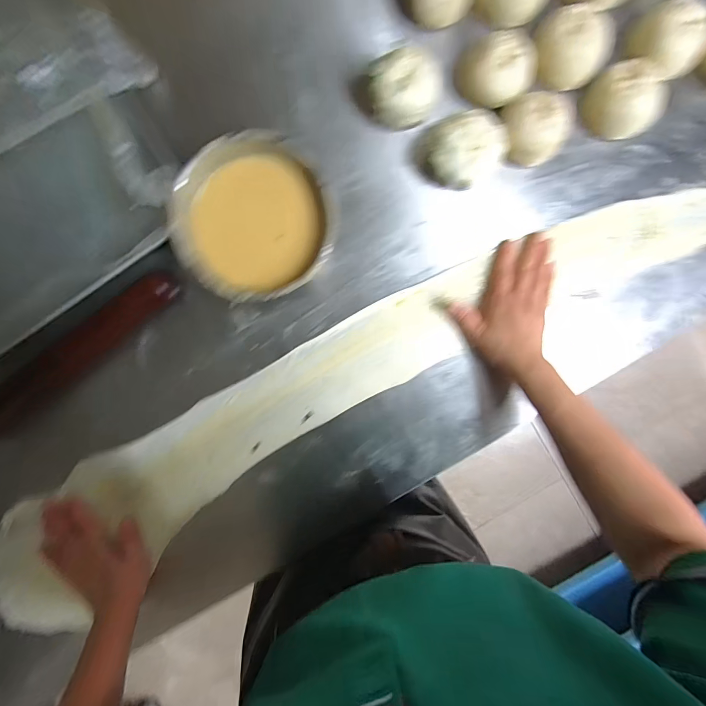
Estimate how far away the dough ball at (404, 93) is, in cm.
40.6
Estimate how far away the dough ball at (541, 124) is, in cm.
41.5
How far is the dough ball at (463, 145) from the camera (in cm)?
41.2
